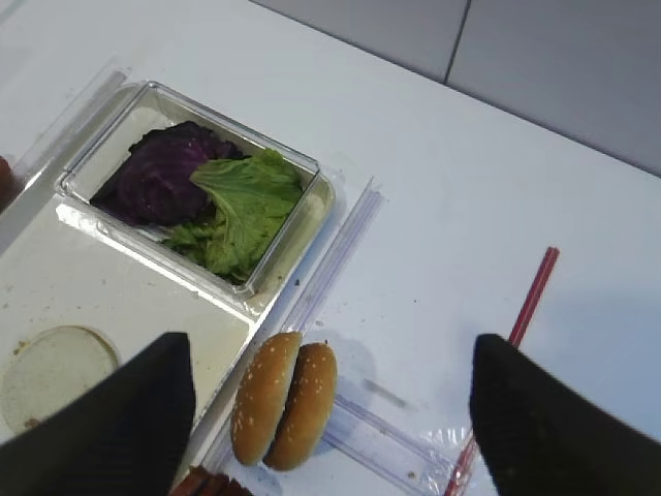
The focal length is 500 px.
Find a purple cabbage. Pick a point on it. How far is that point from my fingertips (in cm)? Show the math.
Where the fingertips would meet: at (332, 371), depth: about 11.9 cm
Purple cabbage: at (150, 190), depth: about 44.5 cm
Forward = object depth - fingertip depth = 44.5 - 11.9 = 32.6 cm
Right of the fingertips: about -16.1 cm
Down from the fingertips: about -7.0 cm
Straight-line distance = sqrt(forward^2 + right^2 + down^2) = sqrt(32.6^2 + (-16.1)^2 + (-7.0)^2) = 37.0 cm
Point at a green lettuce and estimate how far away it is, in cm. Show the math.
Position in the image: (253, 191)
Edge pixels: (197, 263), (269, 150)
Size in pixels = sqrt((269 - 197)^2 + (263 - 150)^2) = 134 px
Actual size: about 12.1 cm
Distance = focal length * actual size / size in pixels = 500 * 12.1 / 134 = 45.1 cm
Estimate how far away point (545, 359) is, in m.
0.430
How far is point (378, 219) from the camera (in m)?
0.480
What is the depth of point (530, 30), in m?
0.433
